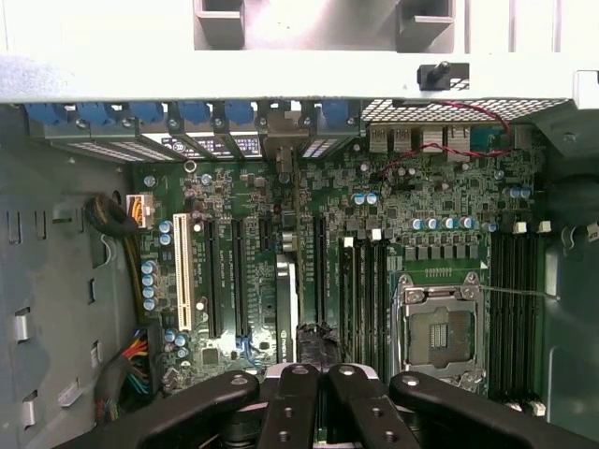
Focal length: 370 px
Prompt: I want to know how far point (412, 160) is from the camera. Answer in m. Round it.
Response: 0.28 metres

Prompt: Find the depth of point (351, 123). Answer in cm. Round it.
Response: 17 centimetres

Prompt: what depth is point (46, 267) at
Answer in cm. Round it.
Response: 18 centimetres

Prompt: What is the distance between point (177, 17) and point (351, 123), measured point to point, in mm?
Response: 194 millimetres

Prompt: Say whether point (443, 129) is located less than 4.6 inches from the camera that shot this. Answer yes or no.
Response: no

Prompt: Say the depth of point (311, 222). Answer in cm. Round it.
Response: 28 centimetres

